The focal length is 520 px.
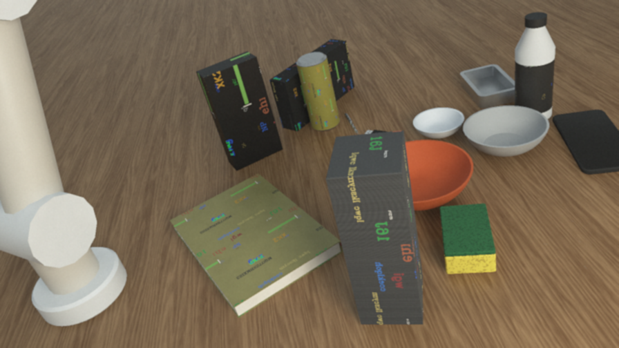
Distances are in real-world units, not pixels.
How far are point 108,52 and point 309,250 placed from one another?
50.02 inches

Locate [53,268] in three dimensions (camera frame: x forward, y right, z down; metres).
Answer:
(0.644, -0.318, 0.117)

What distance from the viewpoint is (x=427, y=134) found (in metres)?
0.825

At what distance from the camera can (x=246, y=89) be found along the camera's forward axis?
838 mm

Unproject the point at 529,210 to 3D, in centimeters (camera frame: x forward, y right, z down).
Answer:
(66.3, 28.1, 4.6)

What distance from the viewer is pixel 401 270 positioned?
513 mm

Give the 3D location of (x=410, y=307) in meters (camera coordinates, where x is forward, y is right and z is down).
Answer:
(0.542, 0.106, 0.140)

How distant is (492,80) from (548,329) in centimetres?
55.5

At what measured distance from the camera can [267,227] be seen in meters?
0.717

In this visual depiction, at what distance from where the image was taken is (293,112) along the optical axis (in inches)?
37.08

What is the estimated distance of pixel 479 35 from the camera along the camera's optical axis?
3.745ft

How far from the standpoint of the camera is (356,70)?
1132mm

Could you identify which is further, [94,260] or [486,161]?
[486,161]

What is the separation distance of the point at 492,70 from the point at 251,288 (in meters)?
0.627

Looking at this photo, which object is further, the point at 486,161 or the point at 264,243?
the point at 486,161

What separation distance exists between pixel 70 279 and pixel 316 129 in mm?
476

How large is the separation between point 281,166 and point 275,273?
0.271 m

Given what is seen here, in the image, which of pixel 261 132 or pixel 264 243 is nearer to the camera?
pixel 264 243

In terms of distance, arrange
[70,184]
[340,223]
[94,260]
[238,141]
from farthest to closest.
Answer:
[70,184]
[238,141]
[94,260]
[340,223]

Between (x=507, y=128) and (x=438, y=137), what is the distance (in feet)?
0.347

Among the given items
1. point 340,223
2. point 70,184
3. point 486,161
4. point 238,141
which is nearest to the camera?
point 340,223

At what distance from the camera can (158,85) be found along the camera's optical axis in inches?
51.63

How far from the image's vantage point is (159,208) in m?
0.851
